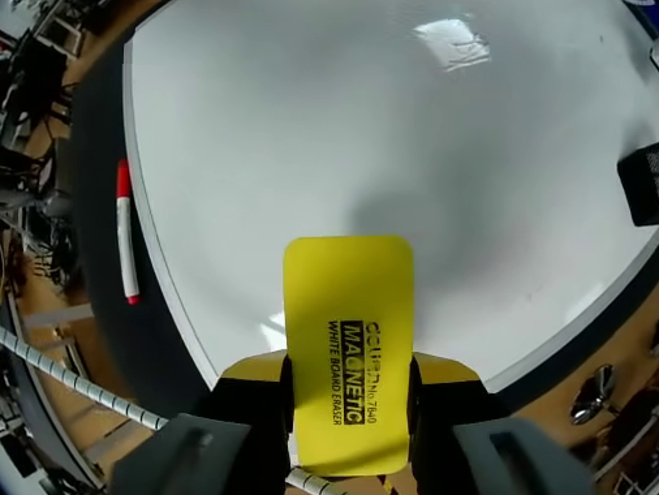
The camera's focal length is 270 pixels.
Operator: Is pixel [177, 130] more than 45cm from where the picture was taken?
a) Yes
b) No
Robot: b
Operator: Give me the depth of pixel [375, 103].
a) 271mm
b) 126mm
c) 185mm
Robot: c
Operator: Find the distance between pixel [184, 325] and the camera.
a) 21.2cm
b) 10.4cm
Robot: a
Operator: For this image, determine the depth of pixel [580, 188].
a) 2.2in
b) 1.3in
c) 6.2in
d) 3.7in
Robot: c
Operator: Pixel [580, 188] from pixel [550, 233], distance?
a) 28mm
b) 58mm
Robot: b
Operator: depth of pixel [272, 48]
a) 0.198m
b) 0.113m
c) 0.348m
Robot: a
